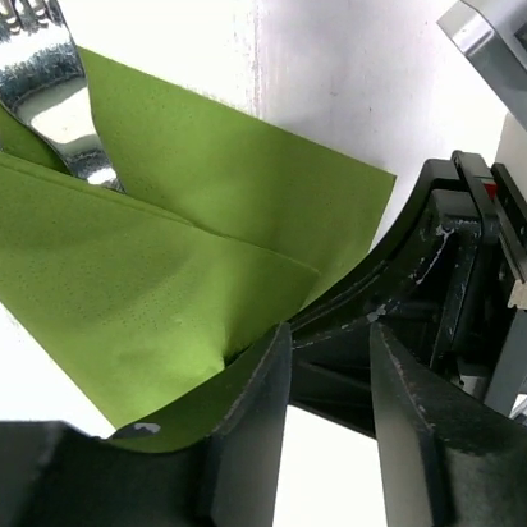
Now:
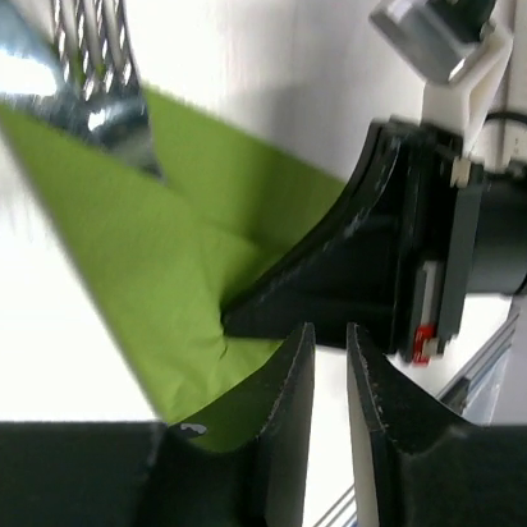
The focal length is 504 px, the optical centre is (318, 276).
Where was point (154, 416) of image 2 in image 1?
hidden
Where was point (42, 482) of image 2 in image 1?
on the gripper
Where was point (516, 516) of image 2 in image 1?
on the gripper
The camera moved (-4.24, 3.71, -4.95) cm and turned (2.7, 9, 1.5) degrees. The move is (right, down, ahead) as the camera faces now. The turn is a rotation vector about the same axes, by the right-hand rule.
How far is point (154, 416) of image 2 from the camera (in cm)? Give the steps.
Match in image 1: hidden, so can't triangulate
Depth ≈ 23.2 cm
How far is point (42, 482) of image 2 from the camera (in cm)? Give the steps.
Match in image 1: it moves with the camera, so can't triangulate
Depth ≈ 3.2 cm
